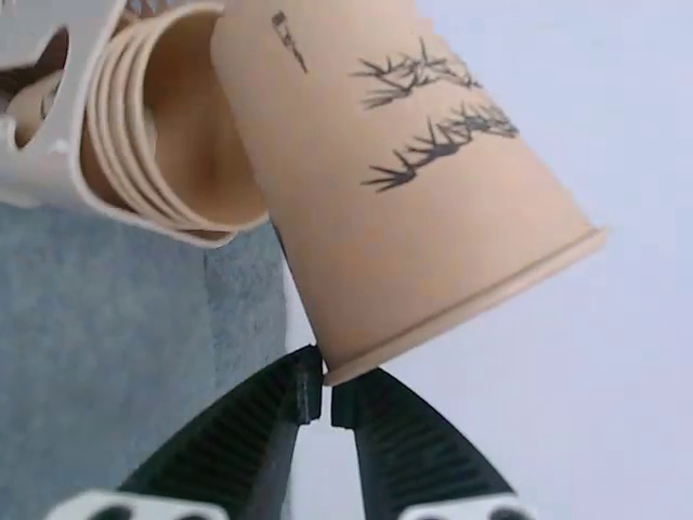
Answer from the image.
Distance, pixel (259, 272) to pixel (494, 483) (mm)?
It's about 429 millimetres.

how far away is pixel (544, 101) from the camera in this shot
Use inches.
Roughly 13 inches.

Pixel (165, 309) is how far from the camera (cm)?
It's 40 centimetres away.

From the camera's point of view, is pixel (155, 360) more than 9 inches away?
Yes

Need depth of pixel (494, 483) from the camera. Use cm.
It's 8 centimetres away.

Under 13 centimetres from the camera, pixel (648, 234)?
No

